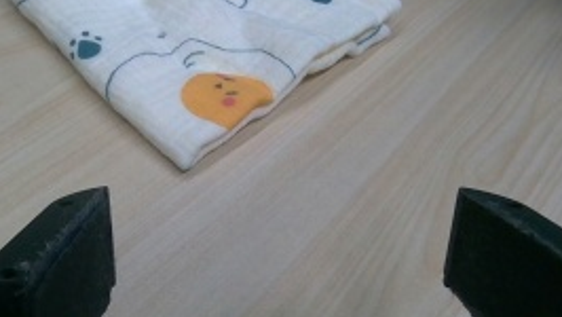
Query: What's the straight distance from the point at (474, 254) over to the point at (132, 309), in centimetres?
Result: 9.7 centimetres
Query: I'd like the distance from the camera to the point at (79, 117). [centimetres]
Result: 18.3 centimetres
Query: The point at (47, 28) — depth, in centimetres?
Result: 19.9 centimetres
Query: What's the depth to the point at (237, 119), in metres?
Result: 0.182 metres
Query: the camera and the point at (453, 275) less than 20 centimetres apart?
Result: yes
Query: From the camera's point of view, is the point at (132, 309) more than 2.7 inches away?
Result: yes
